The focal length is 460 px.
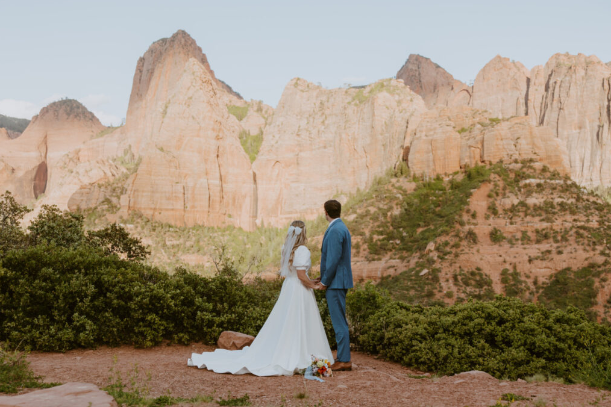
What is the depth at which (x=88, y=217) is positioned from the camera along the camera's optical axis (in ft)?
167

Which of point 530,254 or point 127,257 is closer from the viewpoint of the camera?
point 127,257

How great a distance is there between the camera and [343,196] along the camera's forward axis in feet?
185

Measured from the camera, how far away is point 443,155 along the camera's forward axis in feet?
144

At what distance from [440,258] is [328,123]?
113 feet

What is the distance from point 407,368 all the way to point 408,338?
590 mm

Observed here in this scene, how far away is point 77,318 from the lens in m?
8.95

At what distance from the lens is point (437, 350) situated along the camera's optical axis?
28.6 ft

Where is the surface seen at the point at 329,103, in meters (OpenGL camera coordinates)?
(3.34, 14.06, -64.67)

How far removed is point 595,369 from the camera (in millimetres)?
6942

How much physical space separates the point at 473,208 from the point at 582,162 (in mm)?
43028

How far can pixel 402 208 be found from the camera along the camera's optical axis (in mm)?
42180

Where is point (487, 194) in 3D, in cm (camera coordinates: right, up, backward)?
(1478, 76, -3747)

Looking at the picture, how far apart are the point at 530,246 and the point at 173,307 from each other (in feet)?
94.6

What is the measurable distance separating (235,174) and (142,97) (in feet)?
83.0

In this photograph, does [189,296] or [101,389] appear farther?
[189,296]

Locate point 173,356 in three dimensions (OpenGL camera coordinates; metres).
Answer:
(-2.55, -2.95, -8.91)

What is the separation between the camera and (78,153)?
259 ft

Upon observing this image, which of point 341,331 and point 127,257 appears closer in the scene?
point 341,331

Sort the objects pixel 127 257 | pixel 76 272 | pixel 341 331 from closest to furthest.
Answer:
pixel 341 331
pixel 76 272
pixel 127 257

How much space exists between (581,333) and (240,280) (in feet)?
26.1

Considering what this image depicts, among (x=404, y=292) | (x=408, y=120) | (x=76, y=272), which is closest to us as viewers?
(x=76, y=272)

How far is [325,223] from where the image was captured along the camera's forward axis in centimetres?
5148
